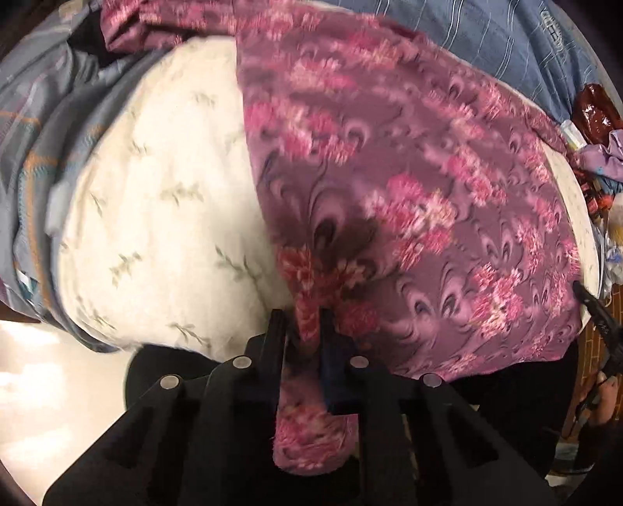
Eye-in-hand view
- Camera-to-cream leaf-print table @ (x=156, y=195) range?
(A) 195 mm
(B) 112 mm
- B
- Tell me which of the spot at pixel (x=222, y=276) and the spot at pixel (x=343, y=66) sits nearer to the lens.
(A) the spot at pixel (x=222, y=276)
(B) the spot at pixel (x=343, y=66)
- A
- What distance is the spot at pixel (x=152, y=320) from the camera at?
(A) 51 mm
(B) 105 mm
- B
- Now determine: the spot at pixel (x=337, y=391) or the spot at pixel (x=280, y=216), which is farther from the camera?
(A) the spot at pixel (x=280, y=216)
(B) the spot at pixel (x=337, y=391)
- A
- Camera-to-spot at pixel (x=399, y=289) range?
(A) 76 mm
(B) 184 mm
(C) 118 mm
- C
